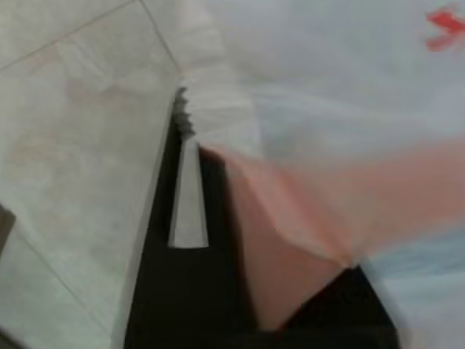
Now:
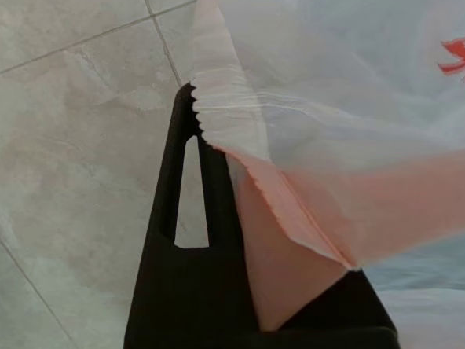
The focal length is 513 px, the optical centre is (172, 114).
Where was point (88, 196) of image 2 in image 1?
[100, 185]
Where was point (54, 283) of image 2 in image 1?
[79, 273]
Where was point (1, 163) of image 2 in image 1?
[11, 160]
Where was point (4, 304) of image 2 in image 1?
[33, 298]
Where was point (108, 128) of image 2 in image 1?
[111, 115]
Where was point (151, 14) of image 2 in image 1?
out of view
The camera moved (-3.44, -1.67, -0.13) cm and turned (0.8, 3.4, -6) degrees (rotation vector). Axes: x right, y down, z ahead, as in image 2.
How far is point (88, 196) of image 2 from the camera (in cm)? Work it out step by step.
Match in image 1: (100, 185)
Lens distortion: small
Corrected for the turn = (100, 185) rotated by (-0.8, -3.4, 6) degrees = (61, 183)
Disparity in x = 61 - 88 = -27 px
Pixels from centre = 61 - 172 = -111 px
Depth = (focal length × move right - pixels from centre × move ahead) / disparity = (513 × (-3.44) - (-111) × (-0.13)) / (-27) = (-1764.72 - 14.43) / (-27) = -1779.15 / (-27) = 65.9 cm
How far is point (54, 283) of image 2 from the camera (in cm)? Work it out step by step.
Match in image 1: (79, 273)
Lens distortion: small
Corrected for the turn = (79, 273) rotated by (-0.8, -3.4, 6) degrees = (30, 271)
Disparity in x = 30 - 54 = -24 px
Pixels from centre = 30 - 172 = -142 px
Depth = (focal length × move right - pixels from centre × move ahead) / disparity = (513 × (-3.44) - (-142) × (-0.13)) / (-24) = (-1764.72 - 18.46) / (-24) = -1783.18 / (-24) = 74.3 cm
